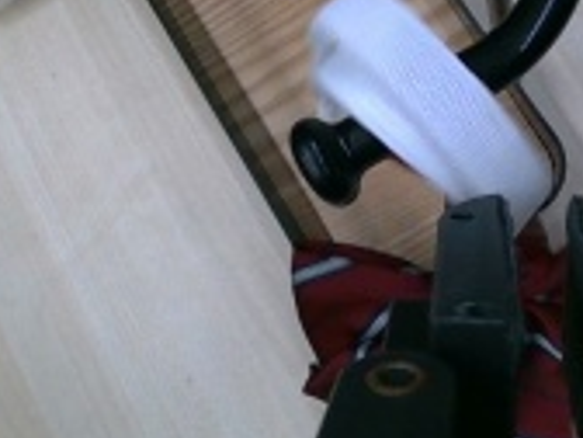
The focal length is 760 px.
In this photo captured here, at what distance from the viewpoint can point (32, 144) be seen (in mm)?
332

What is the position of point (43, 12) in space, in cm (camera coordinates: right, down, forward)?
(-9.8, -8.5, 33.7)

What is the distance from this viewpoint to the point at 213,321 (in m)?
0.305

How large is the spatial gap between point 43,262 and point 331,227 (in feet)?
0.387

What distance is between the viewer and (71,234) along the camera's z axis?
0.324 meters

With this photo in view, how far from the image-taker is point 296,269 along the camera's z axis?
23.8 cm

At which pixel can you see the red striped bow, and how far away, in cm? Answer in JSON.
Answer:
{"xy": [359, 297], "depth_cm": 24.3}

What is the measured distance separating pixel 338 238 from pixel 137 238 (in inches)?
3.25

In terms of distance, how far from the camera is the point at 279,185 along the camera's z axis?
0.293m

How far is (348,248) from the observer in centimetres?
23.9

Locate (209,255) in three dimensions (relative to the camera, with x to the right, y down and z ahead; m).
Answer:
(-0.029, 0.014, 0.308)

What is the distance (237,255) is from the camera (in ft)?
1.002

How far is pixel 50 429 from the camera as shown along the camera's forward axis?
31.7 centimetres

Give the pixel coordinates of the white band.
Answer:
[421,106]

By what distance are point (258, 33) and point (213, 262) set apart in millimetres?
91
